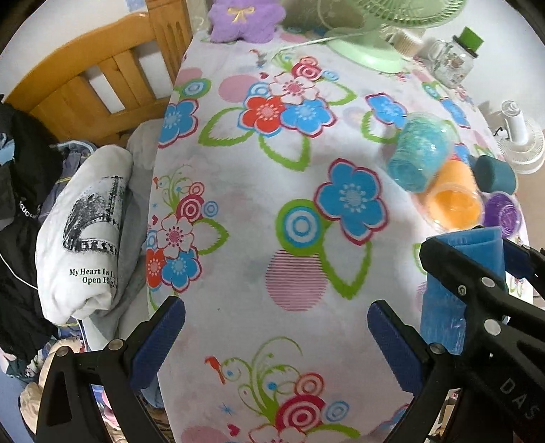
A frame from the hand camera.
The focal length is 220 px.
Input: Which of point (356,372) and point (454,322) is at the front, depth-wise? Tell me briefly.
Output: Checking point (356,372) against point (454,322), the one with less depth is point (454,322).
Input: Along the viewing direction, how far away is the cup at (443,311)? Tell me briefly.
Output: The camera is separated from the cup at (443,311) by 89 mm.
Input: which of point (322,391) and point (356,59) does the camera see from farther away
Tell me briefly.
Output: Of point (322,391) and point (356,59), the one sitting further away is point (356,59).
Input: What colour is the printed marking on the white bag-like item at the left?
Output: Black
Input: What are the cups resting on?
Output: A table with a floral tablecloth
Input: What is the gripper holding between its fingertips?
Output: Nothing, the gripper is open with no object between its fingertips.
